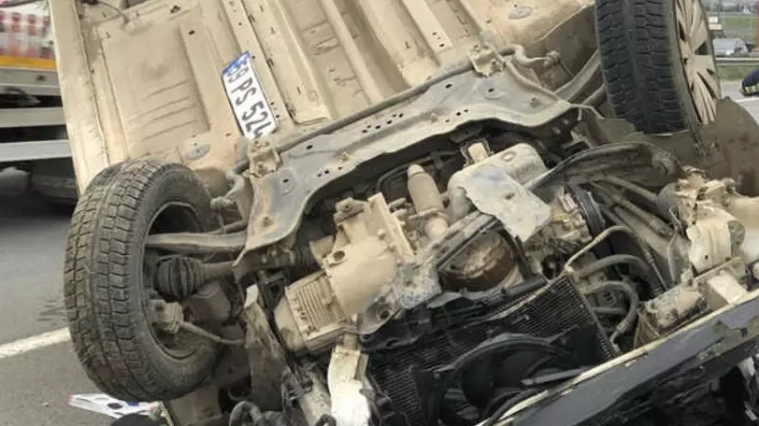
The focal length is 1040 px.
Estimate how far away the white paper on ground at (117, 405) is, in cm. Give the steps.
Edges: (69, 397), (151, 411)
Real size ~ 32.1 cm
Size in the image = sqrt((151 - 69)**2 + (411 - 397)**2) = 83 px
Distance = focal length * real size / size in the image = 1040 * 32.1 / 83 = 402.2 cm
